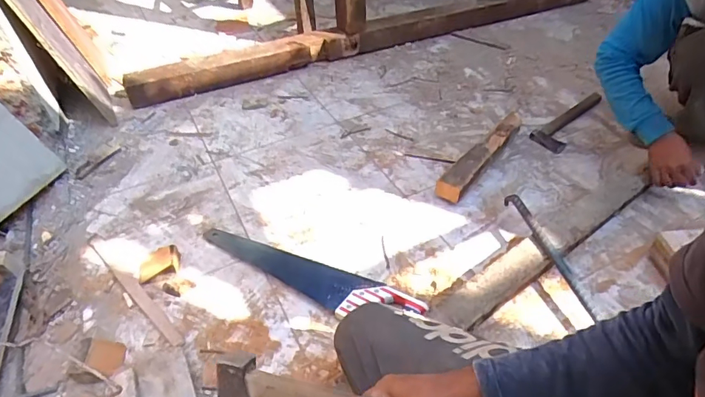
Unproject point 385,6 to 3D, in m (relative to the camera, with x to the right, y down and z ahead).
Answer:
(0.159, -0.920, 2.225)

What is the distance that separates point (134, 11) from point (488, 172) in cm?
217.4

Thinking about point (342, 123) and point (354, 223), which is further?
point (342, 123)

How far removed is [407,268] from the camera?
1017 millimetres

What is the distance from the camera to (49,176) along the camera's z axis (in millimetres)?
1287

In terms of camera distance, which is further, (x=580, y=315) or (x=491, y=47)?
(x=491, y=47)

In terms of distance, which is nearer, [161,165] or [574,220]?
[574,220]

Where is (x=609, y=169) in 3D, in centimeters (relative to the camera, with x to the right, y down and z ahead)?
(64.6, -7.4, 116.4)

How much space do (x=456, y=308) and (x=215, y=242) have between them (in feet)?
1.899

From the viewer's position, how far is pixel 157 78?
163.3 cm

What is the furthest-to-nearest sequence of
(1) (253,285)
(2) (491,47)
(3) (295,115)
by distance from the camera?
1. (2) (491,47)
2. (3) (295,115)
3. (1) (253,285)

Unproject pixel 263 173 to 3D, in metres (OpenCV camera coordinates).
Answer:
(-0.252, -0.071, 1.306)

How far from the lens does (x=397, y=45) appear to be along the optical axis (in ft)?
5.870

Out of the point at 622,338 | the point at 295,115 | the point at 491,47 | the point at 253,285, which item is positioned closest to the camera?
the point at 622,338

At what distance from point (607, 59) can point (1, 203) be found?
1.538 m

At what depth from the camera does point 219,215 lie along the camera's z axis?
1.185m

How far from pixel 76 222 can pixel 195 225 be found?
0.320 meters

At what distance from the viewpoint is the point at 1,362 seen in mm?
907

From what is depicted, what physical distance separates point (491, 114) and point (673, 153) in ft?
1.708

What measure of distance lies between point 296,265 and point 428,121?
0.656 metres

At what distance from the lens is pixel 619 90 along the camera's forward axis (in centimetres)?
111.3

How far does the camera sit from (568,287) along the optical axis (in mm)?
941

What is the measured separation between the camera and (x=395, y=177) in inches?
49.19
